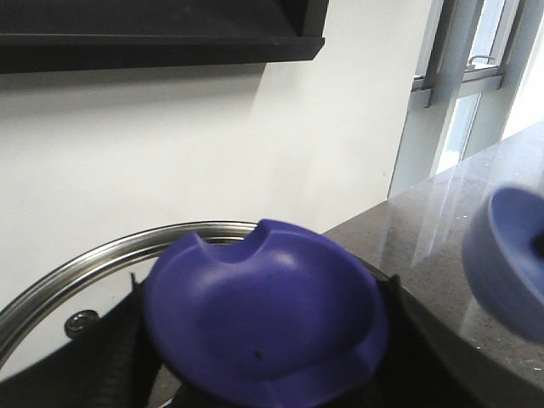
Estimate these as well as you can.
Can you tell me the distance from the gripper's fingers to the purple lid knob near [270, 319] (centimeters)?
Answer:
Approx. 1.5 cm.
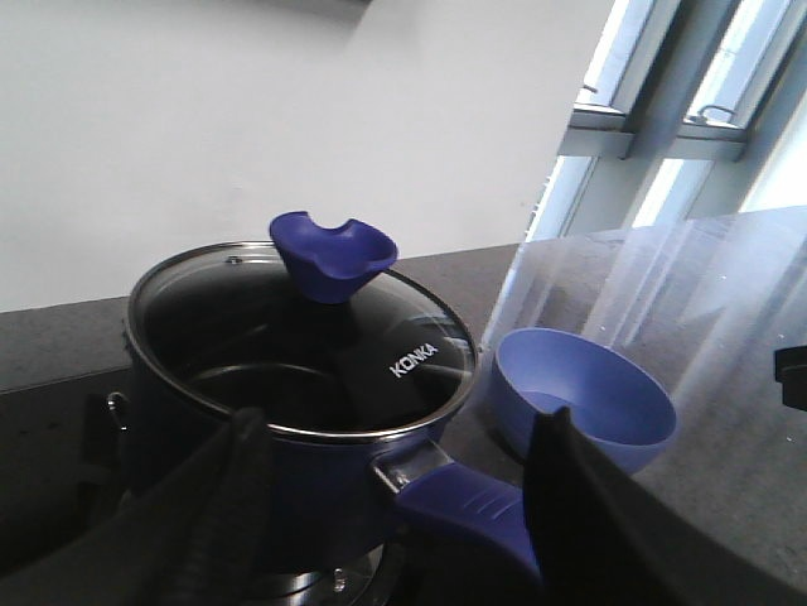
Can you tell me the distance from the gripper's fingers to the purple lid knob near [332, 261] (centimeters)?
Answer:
Approx. 17.3 cm.
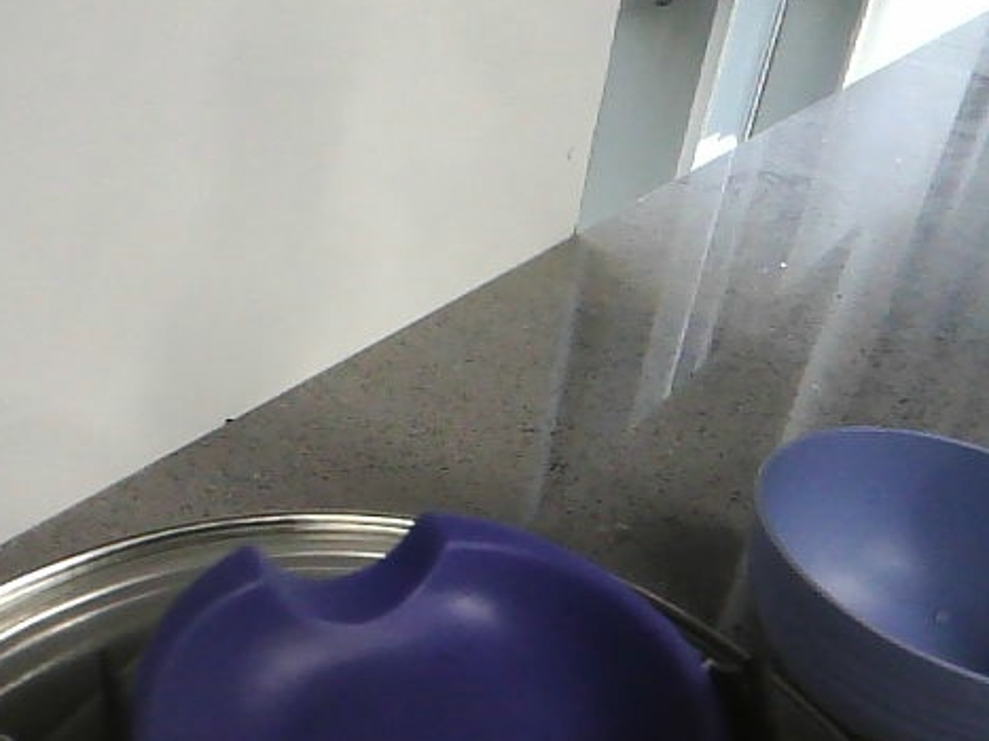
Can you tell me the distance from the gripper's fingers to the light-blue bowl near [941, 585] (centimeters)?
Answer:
Approx. 35.2 cm.
